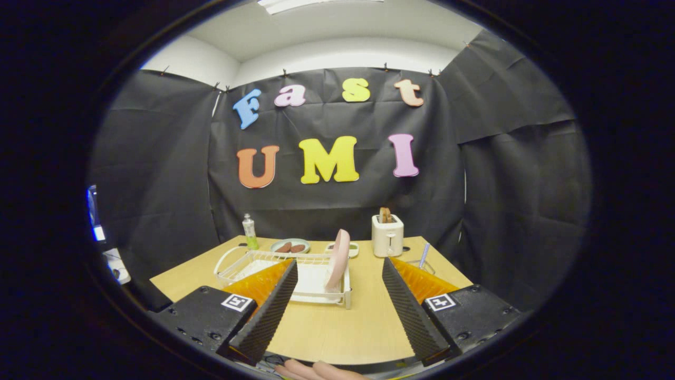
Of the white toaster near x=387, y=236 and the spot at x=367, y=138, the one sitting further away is the spot at x=367, y=138.
